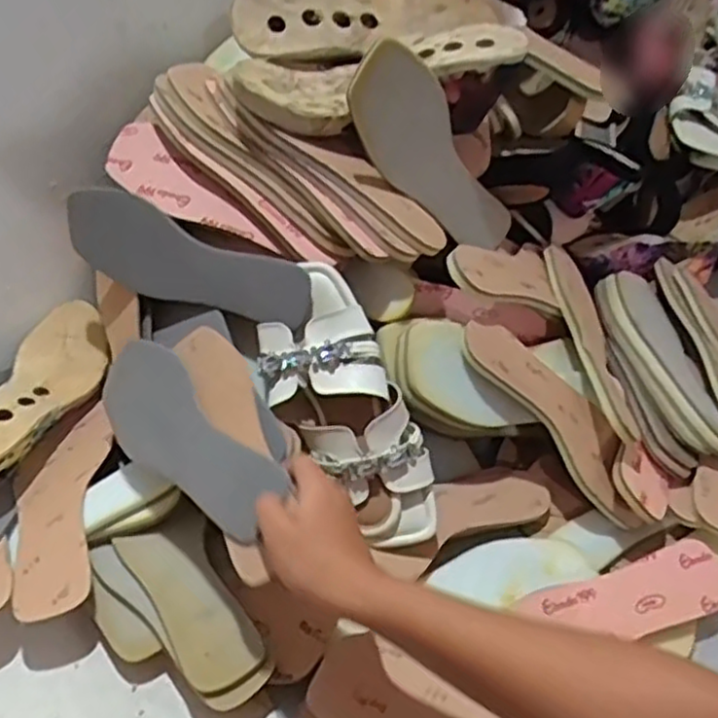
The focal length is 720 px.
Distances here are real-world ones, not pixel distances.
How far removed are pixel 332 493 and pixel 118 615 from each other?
0.738 feet

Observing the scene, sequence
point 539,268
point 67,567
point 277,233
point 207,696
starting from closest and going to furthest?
point 207,696, point 67,567, point 277,233, point 539,268

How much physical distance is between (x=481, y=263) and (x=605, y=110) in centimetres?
36.6

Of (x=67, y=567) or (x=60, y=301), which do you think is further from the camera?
(x=60, y=301)

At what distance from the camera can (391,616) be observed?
1.384ft

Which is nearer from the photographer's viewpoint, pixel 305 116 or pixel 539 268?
pixel 305 116

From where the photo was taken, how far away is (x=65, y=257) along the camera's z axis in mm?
712

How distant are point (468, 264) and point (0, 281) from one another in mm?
446

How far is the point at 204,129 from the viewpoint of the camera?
2.063 feet

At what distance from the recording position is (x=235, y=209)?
0.630 meters

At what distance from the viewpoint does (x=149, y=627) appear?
56.1 centimetres

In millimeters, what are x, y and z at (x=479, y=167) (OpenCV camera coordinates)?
(113, -179, 678)

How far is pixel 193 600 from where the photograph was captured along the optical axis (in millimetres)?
558

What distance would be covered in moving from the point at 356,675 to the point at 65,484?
30.0cm

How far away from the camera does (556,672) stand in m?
0.390

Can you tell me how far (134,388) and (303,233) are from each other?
0.630 feet

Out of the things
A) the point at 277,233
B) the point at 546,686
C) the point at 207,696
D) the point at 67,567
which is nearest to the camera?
the point at 546,686

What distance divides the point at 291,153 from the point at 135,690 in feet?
1.468

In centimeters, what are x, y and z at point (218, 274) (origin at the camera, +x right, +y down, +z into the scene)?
(-12.2, -7.3, 62.5)

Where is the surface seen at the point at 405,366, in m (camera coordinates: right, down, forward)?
(0.040, 0.006, 0.628)

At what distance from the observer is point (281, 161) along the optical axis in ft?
2.013

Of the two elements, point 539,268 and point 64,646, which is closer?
point 64,646

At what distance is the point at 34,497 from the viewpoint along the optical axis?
2.036ft
